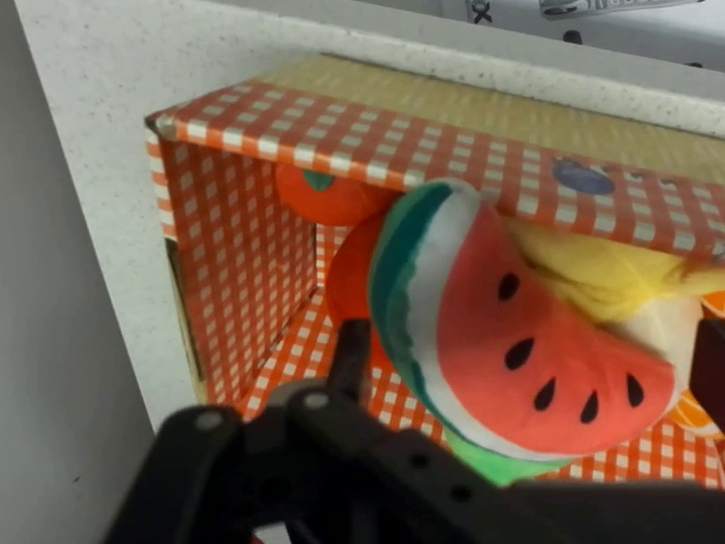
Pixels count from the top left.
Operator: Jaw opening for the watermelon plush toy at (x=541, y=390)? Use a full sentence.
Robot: The span of the watermelon plush toy at (x=541, y=390) from edge to edge is 4.8 cm.
